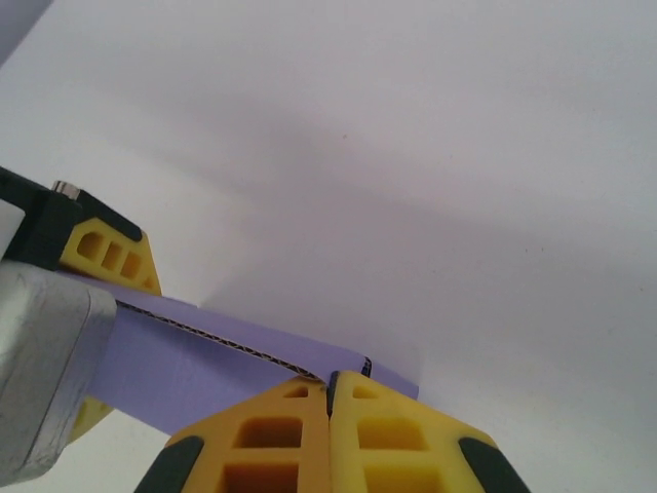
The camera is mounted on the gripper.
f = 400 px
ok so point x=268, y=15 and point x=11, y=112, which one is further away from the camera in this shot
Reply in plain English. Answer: Of the two, point x=268, y=15 and point x=11, y=112, the farther is point x=11, y=112.
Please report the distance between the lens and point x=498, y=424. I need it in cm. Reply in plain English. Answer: Looking through the camera, point x=498, y=424 is about 18.8 cm away.
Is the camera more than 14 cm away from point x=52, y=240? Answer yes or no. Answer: No.
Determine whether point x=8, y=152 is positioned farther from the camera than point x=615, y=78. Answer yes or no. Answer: Yes.
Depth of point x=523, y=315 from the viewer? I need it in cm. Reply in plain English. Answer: As far as I can tell, point x=523, y=315 is 20.2 cm from the camera.
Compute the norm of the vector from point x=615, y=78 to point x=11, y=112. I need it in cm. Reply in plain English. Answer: Straight-line distance, point x=615, y=78 to point x=11, y=112: 60.9 cm.
